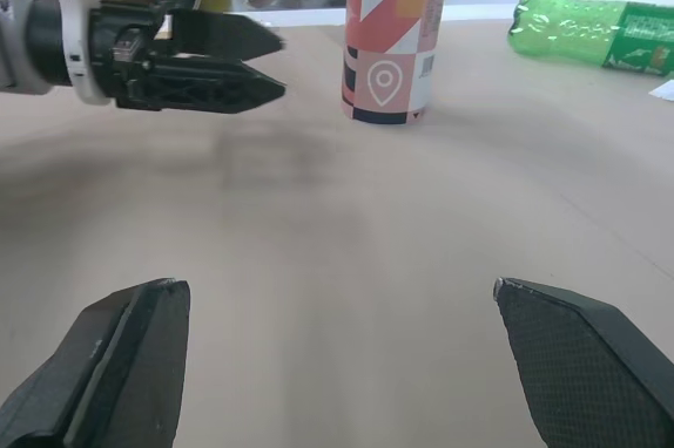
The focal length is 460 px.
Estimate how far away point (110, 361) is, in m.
0.063
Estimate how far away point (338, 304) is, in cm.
19.6
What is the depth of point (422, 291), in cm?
20.2
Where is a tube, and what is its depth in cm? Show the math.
Location: (392, 41)
Edges: (346, 40), (435, 46)
Span in the image = √((435 - 346)² + (46 - 40)²) = 89 px
Physical span ≈ 6.2 cm
Depth = focal length · physical span / span in the image = 460 · 6.2 / 89 = 32.0 cm
